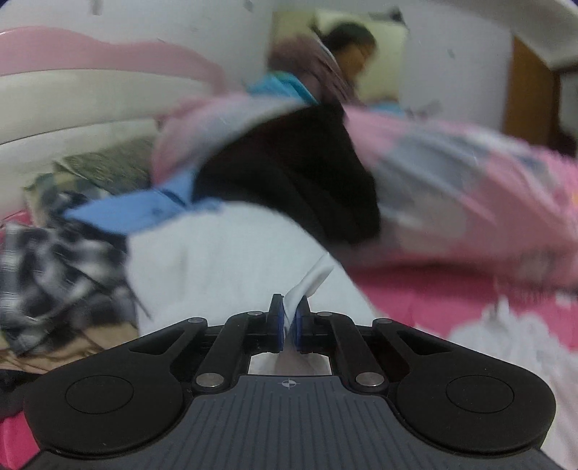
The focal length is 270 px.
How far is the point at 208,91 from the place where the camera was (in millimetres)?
1220

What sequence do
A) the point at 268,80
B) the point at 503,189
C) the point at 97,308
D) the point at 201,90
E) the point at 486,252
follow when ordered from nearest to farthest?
the point at 97,308 → the point at 503,189 → the point at 486,252 → the point at 268,80 → the point at 201,90

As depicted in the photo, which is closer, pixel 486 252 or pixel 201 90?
pixel 486 252

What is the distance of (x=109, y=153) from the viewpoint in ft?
2.165

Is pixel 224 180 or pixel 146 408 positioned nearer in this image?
pixel 146 408

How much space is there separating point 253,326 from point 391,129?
406 mm

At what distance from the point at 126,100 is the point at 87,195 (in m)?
0.455

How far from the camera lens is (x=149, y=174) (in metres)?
0.708

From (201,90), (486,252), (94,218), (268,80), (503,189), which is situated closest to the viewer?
(94,218)

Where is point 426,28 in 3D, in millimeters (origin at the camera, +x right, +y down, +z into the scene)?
(1244, -1900, 1624)

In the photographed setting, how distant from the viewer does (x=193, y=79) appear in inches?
42.54

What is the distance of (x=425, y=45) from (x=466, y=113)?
2.349 ft

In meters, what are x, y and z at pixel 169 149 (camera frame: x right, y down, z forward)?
(-0.277, -0.210, 0.561)

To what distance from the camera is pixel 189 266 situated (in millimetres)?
266

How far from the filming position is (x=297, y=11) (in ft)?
5.236

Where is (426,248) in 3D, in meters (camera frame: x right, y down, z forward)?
(0.245, 0.017, 0.435)

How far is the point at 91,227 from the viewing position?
27.2cm

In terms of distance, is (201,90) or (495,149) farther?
(201,90)

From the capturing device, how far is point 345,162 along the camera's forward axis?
0.378m

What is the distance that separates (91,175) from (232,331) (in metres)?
0.749

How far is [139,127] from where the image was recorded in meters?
0.863

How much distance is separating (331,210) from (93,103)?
0.861 metres

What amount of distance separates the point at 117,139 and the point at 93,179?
0.949ft
